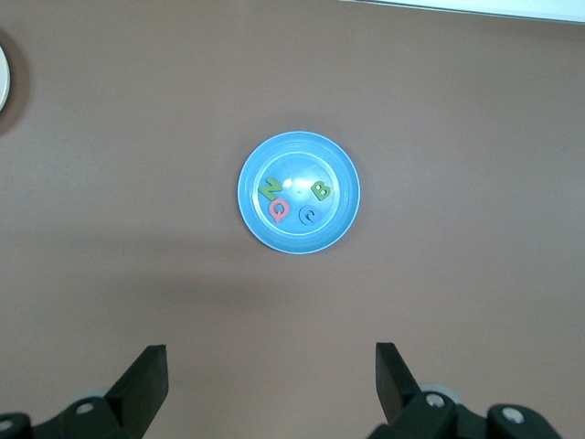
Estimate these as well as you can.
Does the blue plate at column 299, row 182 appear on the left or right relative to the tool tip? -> right
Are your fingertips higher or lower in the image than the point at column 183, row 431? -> higher
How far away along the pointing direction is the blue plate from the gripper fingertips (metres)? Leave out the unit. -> 0.434
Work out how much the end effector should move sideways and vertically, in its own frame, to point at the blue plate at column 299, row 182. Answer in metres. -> right 0.023, then up 0.074
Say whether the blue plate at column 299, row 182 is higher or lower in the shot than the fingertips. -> higher
